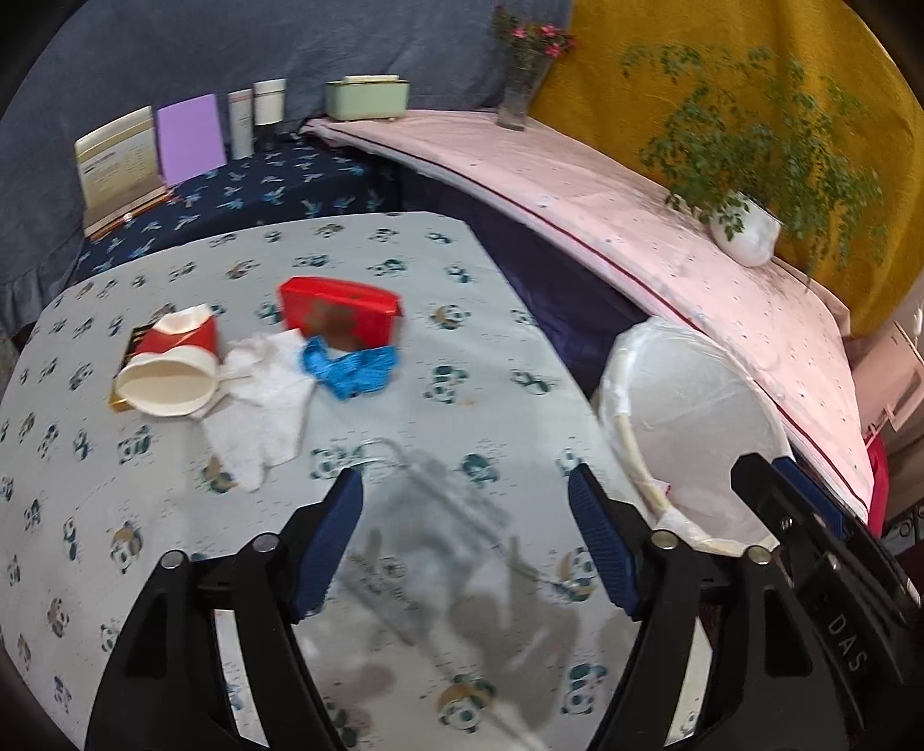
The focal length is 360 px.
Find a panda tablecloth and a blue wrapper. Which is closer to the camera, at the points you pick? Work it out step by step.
Panda tablecloth: pixel (502, 346), depth ≈ 29.8 cm
Blue wrapper: pixel (351, 370), depth ≈ 22.7 cm
Compare the depths: 22.7 < 29.8
Closer: blue wrapper
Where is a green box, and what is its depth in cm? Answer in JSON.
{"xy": [366, 98], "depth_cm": 63.5}
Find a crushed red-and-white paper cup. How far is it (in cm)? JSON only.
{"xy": [170, 370], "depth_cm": 17.9}
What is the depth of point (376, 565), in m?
0.172
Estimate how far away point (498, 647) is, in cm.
15.0
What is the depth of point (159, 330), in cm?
20.3
